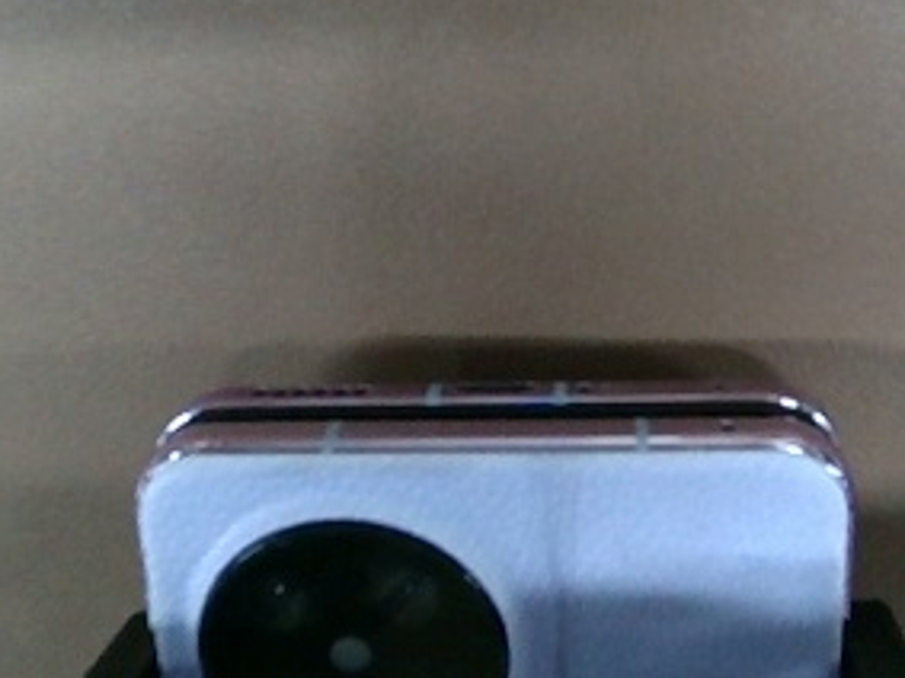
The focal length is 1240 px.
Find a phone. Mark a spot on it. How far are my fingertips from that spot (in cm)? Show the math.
Where the fingertips would meet: pixel (511, 641), depth ≈ 16.4 cm
Phone: pixel (497, 641), depth ≈ 12.5 cm
Forward = object depth - fingertip depth = 12.5 - 16.4 = -3.9 cm
Right of the fingertips ≈ 0.1 cm
Down from the fingertips ≈ -1.4 cm
Straight-line distance = sqrt(forward^2 + right^2 + down^2) = sqrt((-3.9)^2 + 0.1^2 + (-1.4)^2) = 4.1 cm
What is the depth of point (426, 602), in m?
0.124
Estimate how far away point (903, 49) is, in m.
0.129
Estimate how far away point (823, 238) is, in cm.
13.6
